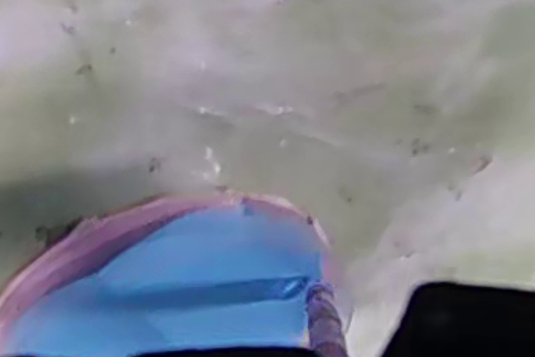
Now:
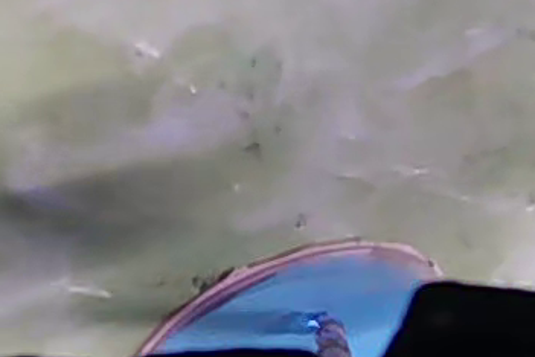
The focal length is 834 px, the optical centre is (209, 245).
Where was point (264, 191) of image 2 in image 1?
[106, 125]
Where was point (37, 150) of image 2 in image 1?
out of view
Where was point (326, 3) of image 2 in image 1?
out of view
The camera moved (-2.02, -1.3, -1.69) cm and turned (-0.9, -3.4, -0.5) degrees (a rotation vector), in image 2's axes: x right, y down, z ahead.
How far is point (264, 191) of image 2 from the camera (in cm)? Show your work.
Same point in image 1: (106, 125)
Lens distortion: small
Corrected for the turn = (106, 125) rotated by (0.9, 3.4, 0.5) degrees = (157, 112)
Parallax in x = 157 - 264 = -107 px
Pixels from centre = 157 - 209 = -52 px
Depth = (focal length × move right - pixels from centre × move ahead) / parallax = (834 × (-2.02) - (-52) × (-1.69)) / (-107) = (-1684.68 - 87.88) / (-107) = -1772.56 / (-107) = 16.6 cm
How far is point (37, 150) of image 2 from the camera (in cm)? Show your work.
Same point in image 1: out of view, so can't triangulate
Estimated depth ≈ 13.9 cm
